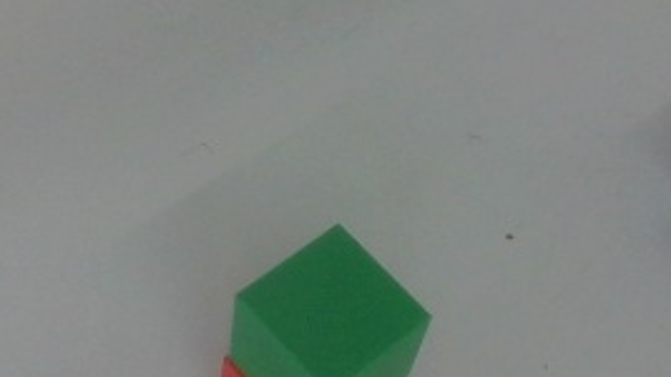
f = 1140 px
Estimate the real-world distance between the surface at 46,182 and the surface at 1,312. Measured point to point, the surface at 46,182 and the surface at 1,312 are 7.8 centimetres apart.
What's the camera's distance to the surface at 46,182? The camera sees the surface at 46,182 at a depth of 56.6 centimetres.
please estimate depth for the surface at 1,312 The range from the camera to the surface at 1,312 is 51.7 centimetres.
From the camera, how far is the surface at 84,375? From the lens, the surface at 84,375 is about 50.0 centimetres away.
